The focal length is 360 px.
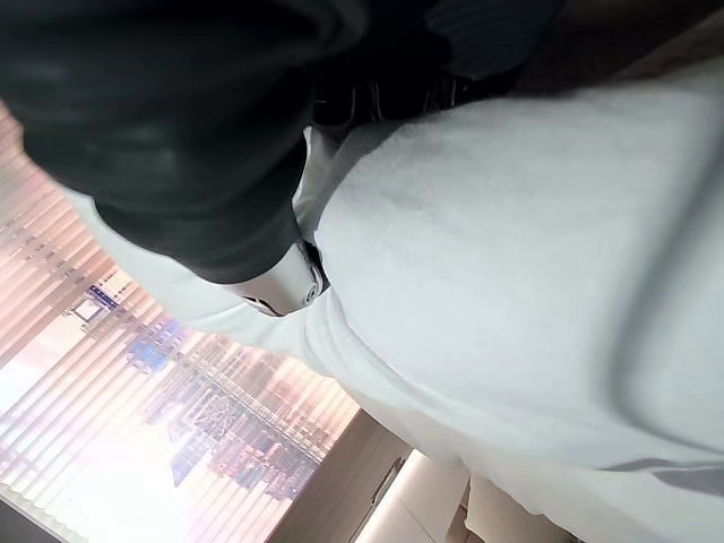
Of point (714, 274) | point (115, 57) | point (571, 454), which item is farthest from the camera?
point (571, 454)

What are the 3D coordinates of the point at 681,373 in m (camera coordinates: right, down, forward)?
(0.070, 0.018, 0.074)

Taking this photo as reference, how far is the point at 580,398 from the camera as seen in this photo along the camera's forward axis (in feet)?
0.282

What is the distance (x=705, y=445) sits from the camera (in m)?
0.075

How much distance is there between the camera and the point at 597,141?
76 mm

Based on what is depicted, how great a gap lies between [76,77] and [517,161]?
3.32 inches

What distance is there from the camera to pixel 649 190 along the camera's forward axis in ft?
0.232

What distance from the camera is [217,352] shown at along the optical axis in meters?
1.075

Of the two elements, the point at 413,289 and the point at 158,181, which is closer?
the point at 158,181

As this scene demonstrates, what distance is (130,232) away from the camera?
77 millimetres

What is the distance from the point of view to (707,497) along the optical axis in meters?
0.117

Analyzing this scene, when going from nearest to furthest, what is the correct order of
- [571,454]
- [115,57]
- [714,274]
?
[115,57], [714,274], [571,454]

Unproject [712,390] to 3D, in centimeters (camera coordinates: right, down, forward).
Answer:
(7.4, 2.1, 7.1)

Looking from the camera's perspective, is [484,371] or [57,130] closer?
[57,130]

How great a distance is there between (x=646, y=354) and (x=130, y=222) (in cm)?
11.4

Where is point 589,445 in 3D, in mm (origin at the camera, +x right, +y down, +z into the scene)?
(64, 41, 93)

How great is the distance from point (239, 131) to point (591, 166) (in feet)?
0.240

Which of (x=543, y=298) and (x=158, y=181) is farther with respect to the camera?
(x=543, y=298)

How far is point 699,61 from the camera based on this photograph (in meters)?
0.070

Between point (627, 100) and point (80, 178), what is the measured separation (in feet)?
0.348

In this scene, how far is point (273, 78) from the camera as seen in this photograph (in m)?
0.061

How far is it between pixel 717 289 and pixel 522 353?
3.8 centimetres
